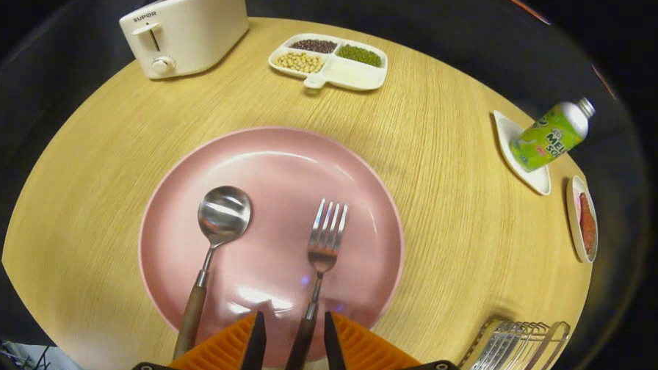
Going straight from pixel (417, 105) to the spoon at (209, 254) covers 32 centimetres.
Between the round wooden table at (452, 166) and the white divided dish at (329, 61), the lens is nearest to the round wooden table.
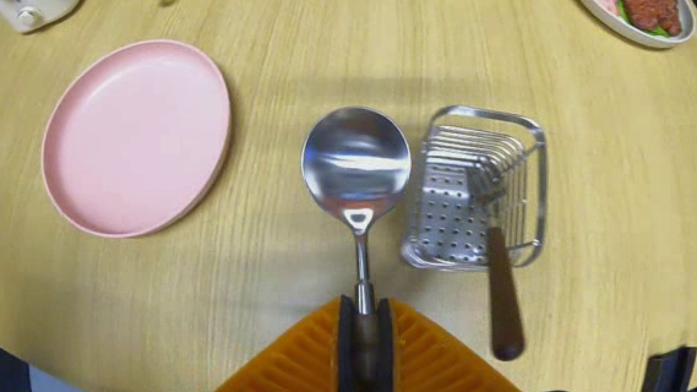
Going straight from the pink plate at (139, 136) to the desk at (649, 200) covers 48 centimetres.
